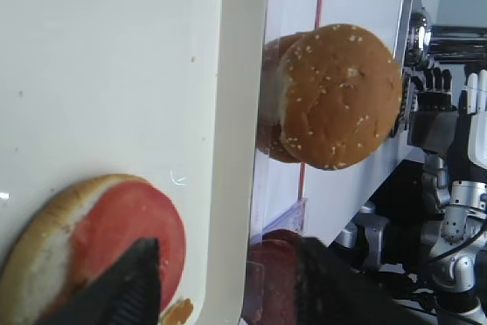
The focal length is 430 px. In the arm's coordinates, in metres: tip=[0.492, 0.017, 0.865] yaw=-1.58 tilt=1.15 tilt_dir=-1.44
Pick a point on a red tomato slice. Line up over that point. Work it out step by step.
Red tomato slice: pixel (132, 211)
Going straight down, the gripper lands at: (59, 233)
Gap right in the image ~ 0.027 m
Gap up in the image ~ 0.000 m
Image right, in the arm's axes = (cos(yaw), sin(yaw)) = (cos(-1.58), sin(-1.58)) = (-0.009, -1.000)
Image up, in the arm's axes = (-sin(yaw), cos(yaw)) = (1.000, -0.009)
Move = gap right * image right + gap up * image up = 0.027 * (-0.009, -1.000) + 0.000 * (1.000, -0.009) = (0.000, -0.027) m
New position = tip + move = (0.492, 0.017) + (0.000, -0.027) = (0.492, -0.010) m
Length of the move = sqrt(0.000**2 + (-0.027)**2) = 0.027 m
Lined up to begin with (within 0.02 m)? 0.027 >= 0.02, so no
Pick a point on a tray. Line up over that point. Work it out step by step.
Tray: pixel (80, 79)
Going straight down, the gripper lands at: (59, 233)
Gap right in the image ~ 0.026 m
Gap up in the image ~ 0.049 m
Image right, in the arm's axes = (cos(yaw), sin(yaw)) = (cos(-1.58), sin(-1.58)) = (-0.009, -1.000)
Image up, in the arm's axes = (-sin(yaw), cos(yaw)) = (1.000, -0.009)
Move = gap right * image right + gap up * image up = 0.026 * (-0.009, -1.000) + 0.049 * (1.000, -0.009) = (0.049, -0.026) m
New position = tip + move = (0.492, 0.017) + (0.049, -0.026) = (0.541, -0.009) m
Length of the move = sqrt(0.049**2 + (-0.026)**2) = 0.055 m
Lined up to begin with (within 0.02 m)? 0.055 >= 0.02, so no
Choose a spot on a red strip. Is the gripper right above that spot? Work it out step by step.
Red strip: pixel (318, 7)
Going straight down, the gripper lands at: (59, 233)
Gap right in the image ~ 0.325 m
Gap up in the image ~ 0.103 m
Image right, in the arm's axes = (cos(yaw), sin(yaw)) = (cos(-1.58), sin(-1.58)) = (-0.009, -1.000)
Image up, in the arm's axes = (-sin(yaw), cos(yaw)) = (1.000, -0.009)
Move = gap right * image right + gap up * image up = 0.325 * (-0.009, -1.000) + 0.103 * (1.000, -0.009) = (0.100, -0.326) m
New position = tip + move = (0.492, 0.017) + (0.100, -0.326) = (0.592, -0.309) m
Length of the move = sqrt(0.100**2 + (-0.326)**2) = 0.341 m
Lined up (within 0.02 m)? 0.341 >= 0.02, so no
